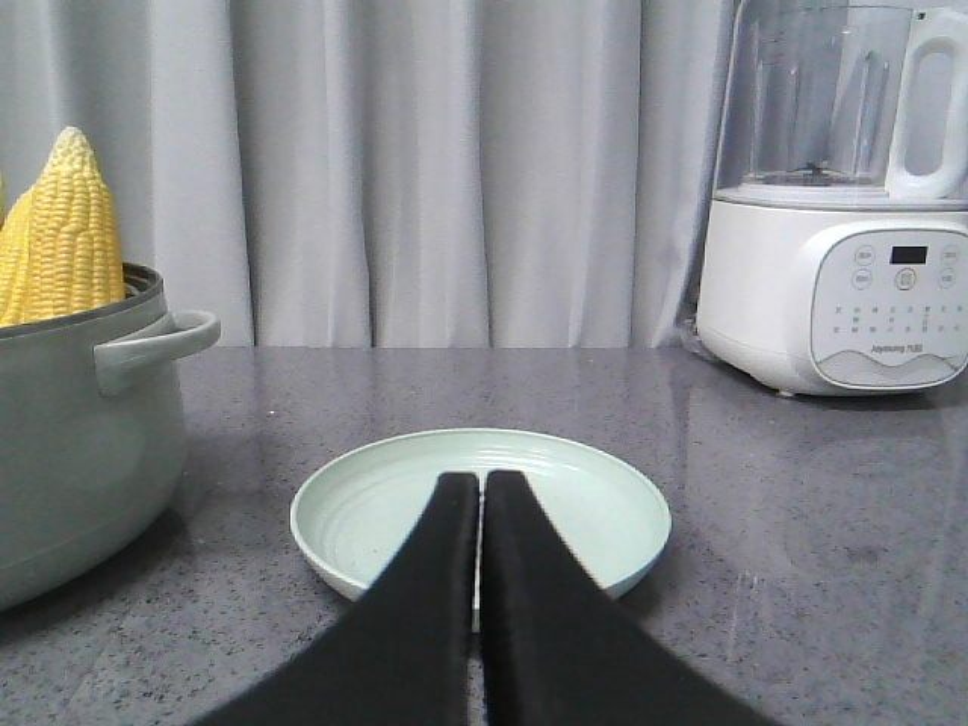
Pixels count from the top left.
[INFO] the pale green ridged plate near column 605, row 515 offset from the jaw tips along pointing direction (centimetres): 25.2
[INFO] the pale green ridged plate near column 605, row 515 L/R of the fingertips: right
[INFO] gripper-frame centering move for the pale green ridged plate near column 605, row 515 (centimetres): right: 7.1 and down: 16.9
